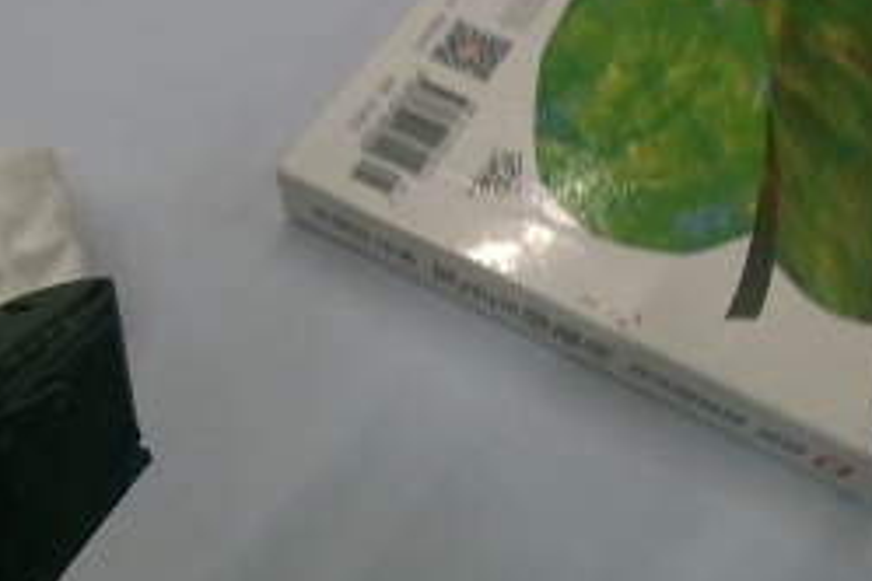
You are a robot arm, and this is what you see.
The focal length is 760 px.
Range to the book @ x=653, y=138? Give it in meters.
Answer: 0.159 meters
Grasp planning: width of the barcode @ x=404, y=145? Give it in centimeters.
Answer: 1.3 centimeters
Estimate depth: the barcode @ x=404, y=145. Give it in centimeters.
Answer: 15.4 centimeters
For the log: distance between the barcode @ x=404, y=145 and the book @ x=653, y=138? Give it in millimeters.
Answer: 52 millimeters
